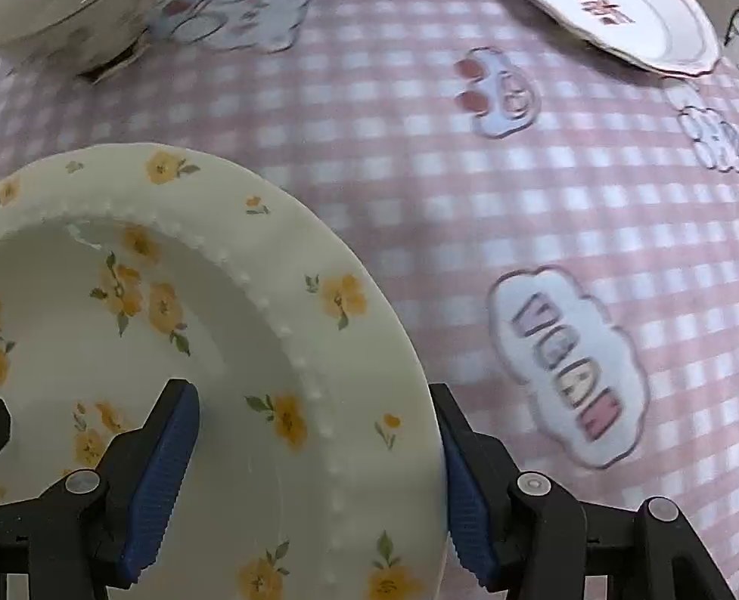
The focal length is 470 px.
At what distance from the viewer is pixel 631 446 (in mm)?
177

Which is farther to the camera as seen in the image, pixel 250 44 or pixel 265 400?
pixel 250 44

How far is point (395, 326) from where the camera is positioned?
0.332ft

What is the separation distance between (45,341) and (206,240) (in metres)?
0.07

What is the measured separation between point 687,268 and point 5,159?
15.30 inches

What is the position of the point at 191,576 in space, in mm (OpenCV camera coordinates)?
(-45, 75, 103)

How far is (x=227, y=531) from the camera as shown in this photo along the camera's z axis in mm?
106

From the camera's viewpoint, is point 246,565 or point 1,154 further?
point 1,154

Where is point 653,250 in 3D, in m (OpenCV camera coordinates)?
(0.146, -0.022, 0.205)

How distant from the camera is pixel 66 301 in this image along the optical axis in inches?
4.86

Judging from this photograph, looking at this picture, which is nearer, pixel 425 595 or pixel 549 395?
pixel 425 595

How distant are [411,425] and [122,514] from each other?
59 millimetres

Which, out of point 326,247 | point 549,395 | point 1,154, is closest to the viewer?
point 326,247

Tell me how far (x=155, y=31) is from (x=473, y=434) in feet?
0.95

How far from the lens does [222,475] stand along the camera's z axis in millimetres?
110

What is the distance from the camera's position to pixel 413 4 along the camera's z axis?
0.25 meters

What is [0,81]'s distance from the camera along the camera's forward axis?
226 millimetres

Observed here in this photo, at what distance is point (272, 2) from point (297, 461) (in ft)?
0.89

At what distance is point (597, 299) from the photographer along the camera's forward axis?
196 millimetres

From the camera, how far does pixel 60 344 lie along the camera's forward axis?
12.3 cm

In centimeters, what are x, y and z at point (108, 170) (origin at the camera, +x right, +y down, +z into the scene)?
(-7.5, -3.7, 11.6)

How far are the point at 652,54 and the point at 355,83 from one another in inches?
8.42

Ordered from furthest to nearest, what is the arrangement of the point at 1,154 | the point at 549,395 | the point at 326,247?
the point at 1,154 > the point at 549,395 > the point at 326,247
